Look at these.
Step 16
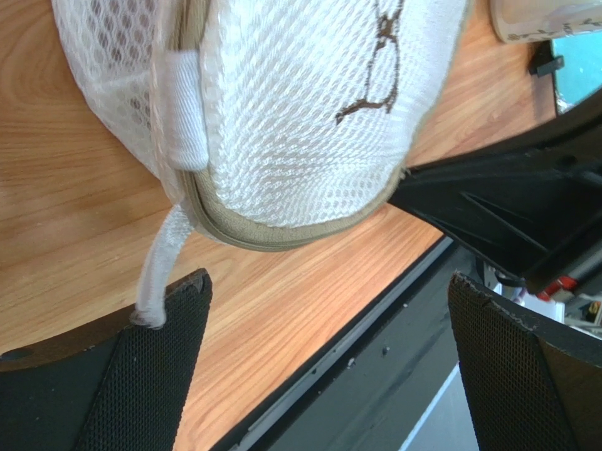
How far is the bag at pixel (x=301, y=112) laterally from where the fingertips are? 0.3 inches left
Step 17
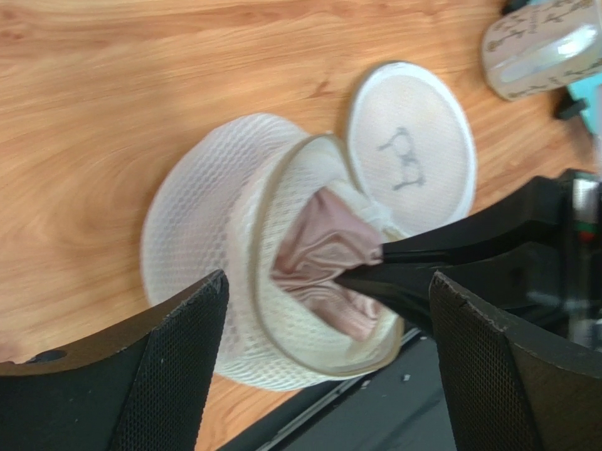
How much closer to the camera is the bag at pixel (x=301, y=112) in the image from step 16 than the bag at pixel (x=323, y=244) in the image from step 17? 3.7 inches
